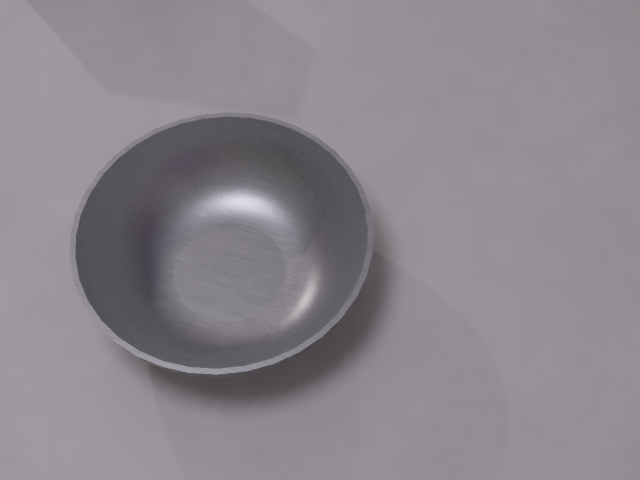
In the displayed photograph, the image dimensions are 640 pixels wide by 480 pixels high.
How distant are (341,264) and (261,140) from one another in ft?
0.291

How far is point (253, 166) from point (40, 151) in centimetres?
13.8

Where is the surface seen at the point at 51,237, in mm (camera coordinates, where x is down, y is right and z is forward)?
(-1, -158, 538)

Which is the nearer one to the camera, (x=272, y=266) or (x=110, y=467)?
(x=110, y=467)

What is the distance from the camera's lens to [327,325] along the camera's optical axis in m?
0.457

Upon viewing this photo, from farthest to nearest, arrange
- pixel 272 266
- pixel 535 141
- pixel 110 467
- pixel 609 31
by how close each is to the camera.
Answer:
pixel 609 31 > pixel 535 141 > pixel 272 266 > pixel 110 467

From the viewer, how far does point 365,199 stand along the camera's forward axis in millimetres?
495

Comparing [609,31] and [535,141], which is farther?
[609,31]

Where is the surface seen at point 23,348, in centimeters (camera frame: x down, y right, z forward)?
(5.9, -16.3, 50.3)

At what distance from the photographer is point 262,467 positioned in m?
0.469

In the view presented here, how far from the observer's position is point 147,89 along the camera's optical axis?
0.594m

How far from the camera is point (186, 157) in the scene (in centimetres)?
53.5

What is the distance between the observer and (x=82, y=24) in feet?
2.044

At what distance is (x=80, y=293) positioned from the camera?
18.37 inches

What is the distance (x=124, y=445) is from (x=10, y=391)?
2.78 inches

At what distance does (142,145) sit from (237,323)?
114 millimetres

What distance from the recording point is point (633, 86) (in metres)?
0.594

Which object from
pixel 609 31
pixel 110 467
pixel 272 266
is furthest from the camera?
pixel 609 31

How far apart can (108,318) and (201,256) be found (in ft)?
0.238

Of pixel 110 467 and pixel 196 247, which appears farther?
pixel 196 247

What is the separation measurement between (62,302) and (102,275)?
3.7 centimetres

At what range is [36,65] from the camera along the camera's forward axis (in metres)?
0.605

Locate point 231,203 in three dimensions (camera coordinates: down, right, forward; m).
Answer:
(-0.022, -0.052, 0.543)
